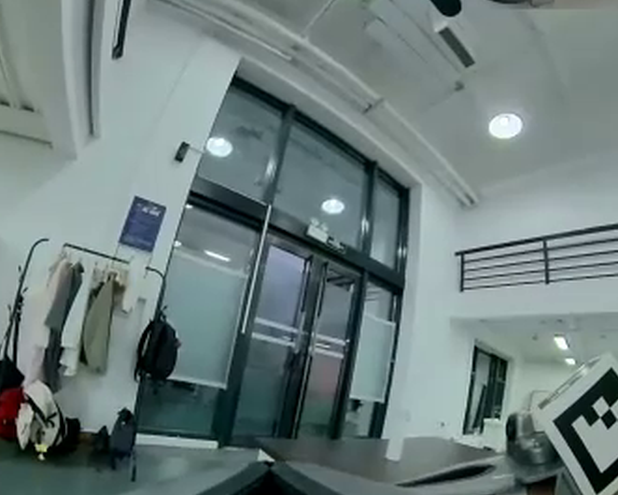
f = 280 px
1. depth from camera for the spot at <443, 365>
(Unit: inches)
179 in
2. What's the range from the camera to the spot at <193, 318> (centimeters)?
262 cm
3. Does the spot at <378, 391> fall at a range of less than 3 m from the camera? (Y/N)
N
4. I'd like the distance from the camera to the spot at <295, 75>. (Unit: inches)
155 in
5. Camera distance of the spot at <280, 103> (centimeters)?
413 cm
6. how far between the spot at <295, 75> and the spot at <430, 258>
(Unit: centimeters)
353 cm
